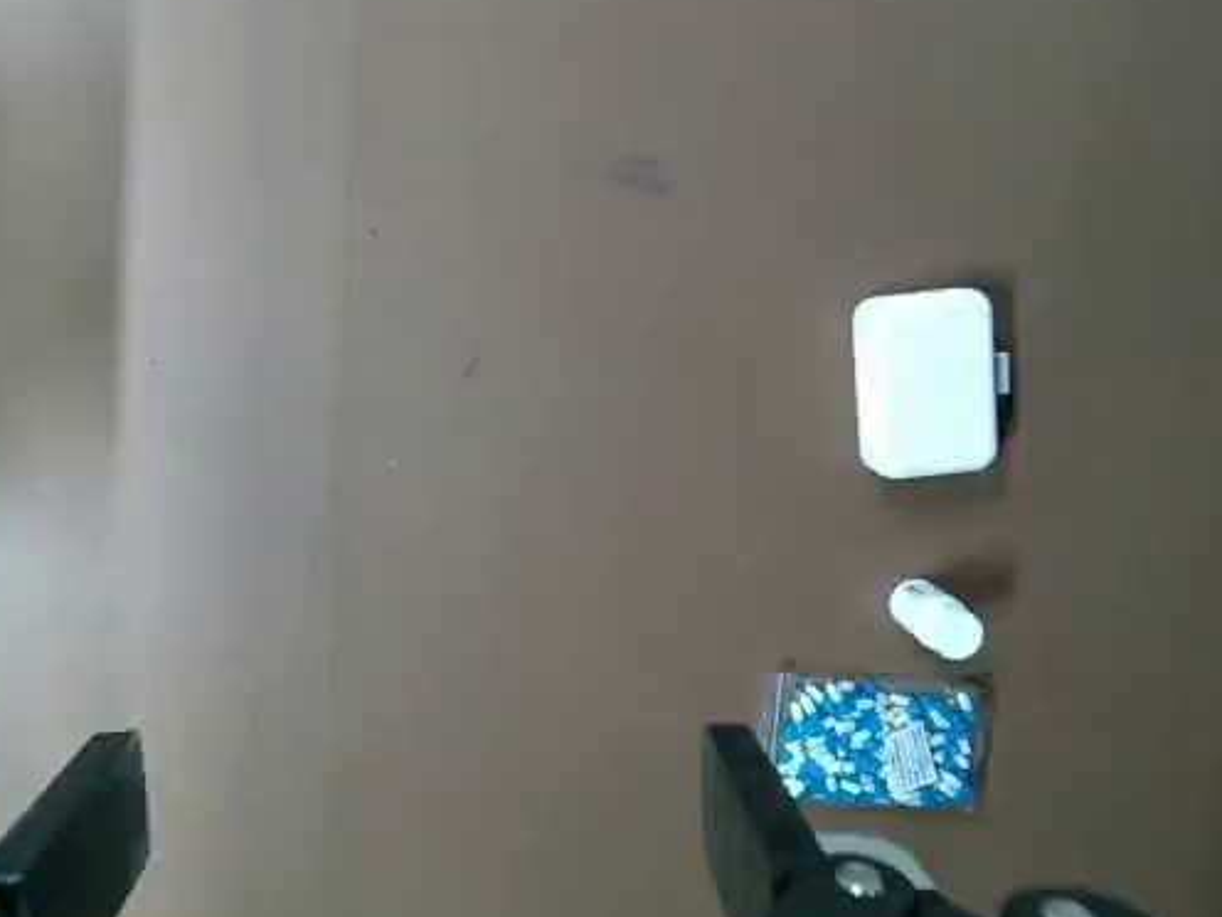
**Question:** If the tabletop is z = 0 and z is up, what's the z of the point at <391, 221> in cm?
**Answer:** About 0.0 centimeters

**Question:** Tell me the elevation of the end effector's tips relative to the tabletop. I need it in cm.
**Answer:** About 42.9 centimeters

